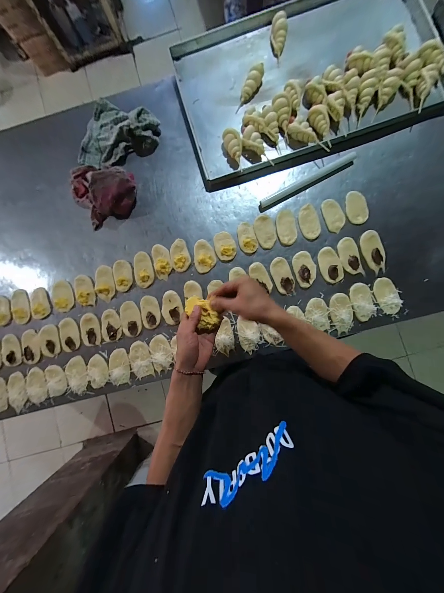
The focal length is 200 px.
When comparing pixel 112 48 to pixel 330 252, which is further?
pixel 112 48

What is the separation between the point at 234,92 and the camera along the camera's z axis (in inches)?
24.21

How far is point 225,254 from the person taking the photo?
571 mm

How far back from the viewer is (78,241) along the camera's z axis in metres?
0.620

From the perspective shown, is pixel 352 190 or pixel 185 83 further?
pixel 185 83

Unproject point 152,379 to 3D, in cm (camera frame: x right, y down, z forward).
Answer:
(-19.5, 23.5, 57.8)

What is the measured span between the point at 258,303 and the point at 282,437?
198 millimetres

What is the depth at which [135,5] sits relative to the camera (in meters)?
1.568

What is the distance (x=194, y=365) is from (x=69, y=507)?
42.60 inches

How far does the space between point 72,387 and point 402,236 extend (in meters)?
0.996

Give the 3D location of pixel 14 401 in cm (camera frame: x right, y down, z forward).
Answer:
(-59.8, 30.4, 59.0)

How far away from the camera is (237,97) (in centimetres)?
61.1

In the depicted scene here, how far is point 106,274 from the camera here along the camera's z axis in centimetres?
60.1

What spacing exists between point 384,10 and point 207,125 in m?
0.606

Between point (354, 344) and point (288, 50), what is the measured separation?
5.034ft

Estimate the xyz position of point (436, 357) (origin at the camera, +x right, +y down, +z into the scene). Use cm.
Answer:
(139.1, 39.4, 132.6)

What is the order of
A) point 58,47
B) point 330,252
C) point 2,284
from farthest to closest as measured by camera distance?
point 58,47 > point 2,284 > point 330,252

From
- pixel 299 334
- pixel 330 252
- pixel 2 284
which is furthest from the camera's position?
pixel 2 284

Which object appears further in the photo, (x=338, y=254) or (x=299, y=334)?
(x=338, y=254)

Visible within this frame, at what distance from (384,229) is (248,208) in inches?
14.89

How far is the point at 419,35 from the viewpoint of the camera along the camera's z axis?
0.574 meters

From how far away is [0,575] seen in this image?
64.1cm

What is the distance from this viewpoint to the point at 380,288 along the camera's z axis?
540mm
